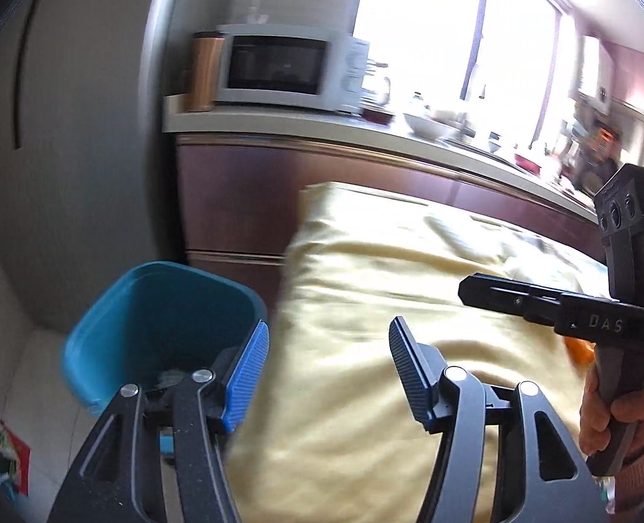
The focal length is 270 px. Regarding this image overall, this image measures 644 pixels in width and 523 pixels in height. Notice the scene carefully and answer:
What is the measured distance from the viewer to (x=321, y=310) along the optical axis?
204 mm

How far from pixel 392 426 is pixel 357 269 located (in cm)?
15.1

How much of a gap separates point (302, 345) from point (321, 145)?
0.492m

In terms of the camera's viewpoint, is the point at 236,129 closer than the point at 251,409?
No

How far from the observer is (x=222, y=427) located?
0.206 feet

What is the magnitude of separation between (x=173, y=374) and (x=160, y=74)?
0.583 meters

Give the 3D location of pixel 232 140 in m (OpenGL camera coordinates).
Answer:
(-0.199, 0.265, -0.516)

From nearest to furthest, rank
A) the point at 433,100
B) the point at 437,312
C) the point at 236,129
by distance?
the point at 437,312, the point at 236,129, the point at 433,100

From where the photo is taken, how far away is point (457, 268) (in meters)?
0.283

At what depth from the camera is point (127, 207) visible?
47.0cm

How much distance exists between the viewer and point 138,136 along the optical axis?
38.7cm

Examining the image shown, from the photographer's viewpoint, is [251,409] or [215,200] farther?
[215,200]

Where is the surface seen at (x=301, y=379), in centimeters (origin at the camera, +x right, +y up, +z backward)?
(-1.3, -7.3, -15.2)

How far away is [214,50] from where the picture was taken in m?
0.418

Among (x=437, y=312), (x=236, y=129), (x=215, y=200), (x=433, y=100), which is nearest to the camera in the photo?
(x=437, y=312)

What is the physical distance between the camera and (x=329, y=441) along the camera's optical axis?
12.3 centimetres

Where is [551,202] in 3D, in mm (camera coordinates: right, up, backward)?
(892, 224, -721)

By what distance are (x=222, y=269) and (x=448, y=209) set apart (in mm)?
600

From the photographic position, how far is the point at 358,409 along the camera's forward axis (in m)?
0.142

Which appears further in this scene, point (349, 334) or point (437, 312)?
point (437, 312)

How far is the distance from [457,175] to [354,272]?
564 mm

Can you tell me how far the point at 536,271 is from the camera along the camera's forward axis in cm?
32.7

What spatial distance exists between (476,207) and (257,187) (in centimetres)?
63.0
